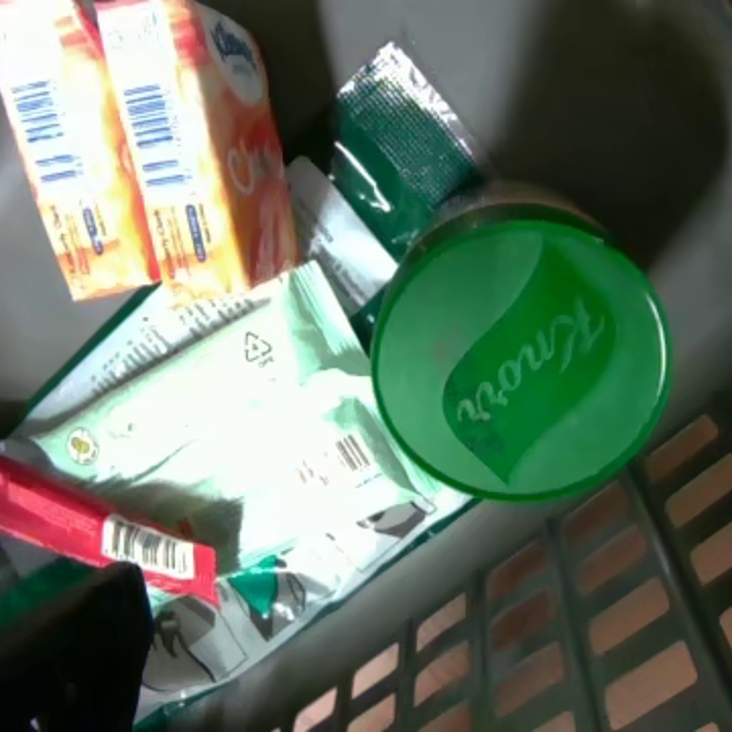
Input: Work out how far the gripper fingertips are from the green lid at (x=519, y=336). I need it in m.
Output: 0.065 m
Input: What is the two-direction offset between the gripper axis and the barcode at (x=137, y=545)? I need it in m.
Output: left: 0.101 m, then down: 0.077 m
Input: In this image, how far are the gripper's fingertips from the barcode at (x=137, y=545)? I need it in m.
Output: 0.160 m
